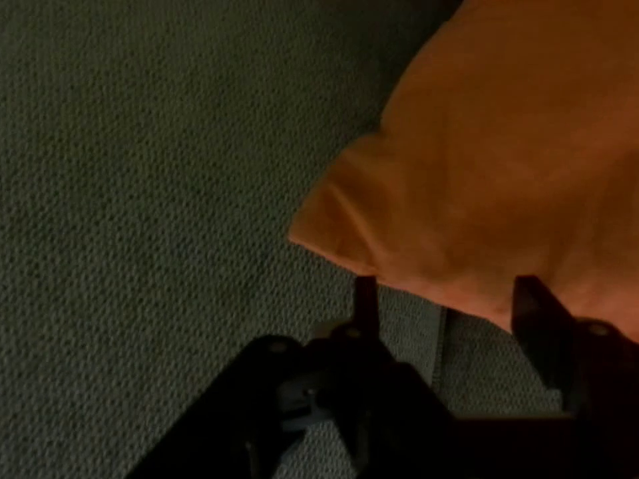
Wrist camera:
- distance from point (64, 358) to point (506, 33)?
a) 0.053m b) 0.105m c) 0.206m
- c)
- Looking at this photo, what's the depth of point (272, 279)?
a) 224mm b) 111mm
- a)
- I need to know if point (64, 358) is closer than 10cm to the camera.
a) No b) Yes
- a)
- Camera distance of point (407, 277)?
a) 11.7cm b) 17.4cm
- b)
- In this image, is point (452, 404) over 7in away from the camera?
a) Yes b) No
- a)
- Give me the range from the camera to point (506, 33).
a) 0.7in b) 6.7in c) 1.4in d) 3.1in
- b)
